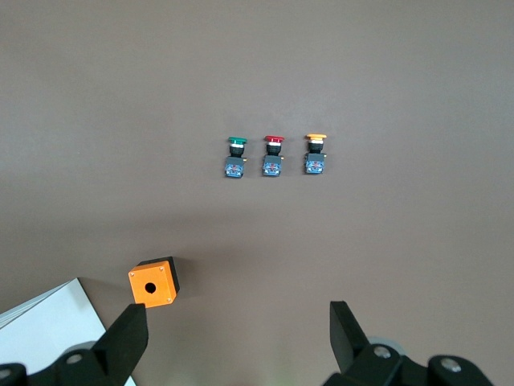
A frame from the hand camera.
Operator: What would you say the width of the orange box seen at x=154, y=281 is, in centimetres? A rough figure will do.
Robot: I'd estimate 9 centimetres.
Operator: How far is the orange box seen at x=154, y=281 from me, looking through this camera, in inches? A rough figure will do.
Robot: It's 24 inches away.
